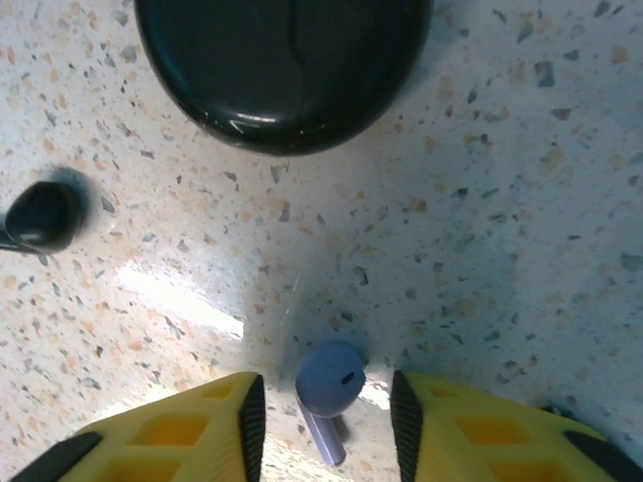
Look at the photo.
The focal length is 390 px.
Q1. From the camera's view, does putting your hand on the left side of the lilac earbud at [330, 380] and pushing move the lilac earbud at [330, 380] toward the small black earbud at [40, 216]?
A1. no

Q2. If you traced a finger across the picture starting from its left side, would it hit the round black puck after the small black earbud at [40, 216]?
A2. yes

